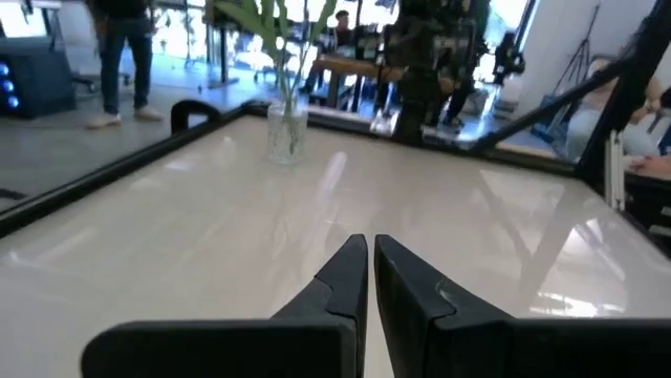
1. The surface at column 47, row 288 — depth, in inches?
approximately 10.7 inches
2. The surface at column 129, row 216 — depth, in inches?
approximately 14.6 inches
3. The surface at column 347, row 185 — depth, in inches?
approximately 20.3 inches
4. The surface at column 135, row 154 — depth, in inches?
approximately 18.8 inches
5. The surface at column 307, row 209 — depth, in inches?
approximately 17.2 inches
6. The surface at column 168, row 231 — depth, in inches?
approximately 14.1 inches
